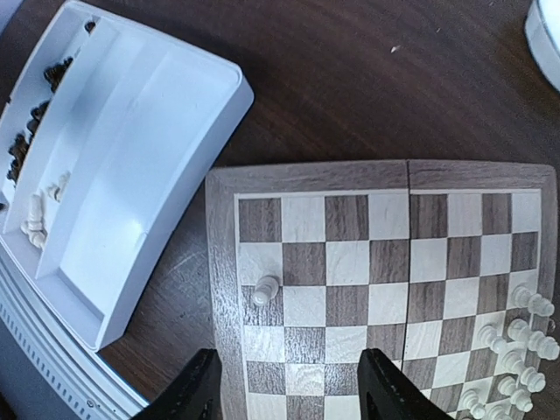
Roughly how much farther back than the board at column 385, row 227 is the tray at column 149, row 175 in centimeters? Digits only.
4.5
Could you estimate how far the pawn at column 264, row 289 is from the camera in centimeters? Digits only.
19.2
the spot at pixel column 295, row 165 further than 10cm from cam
Yes
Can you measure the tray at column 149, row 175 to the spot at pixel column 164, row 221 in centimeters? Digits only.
5.3
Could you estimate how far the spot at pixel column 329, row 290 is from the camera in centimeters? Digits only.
19.7
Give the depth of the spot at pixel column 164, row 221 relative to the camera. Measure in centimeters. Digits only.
21.1
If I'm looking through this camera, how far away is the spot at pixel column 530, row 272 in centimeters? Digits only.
17.7
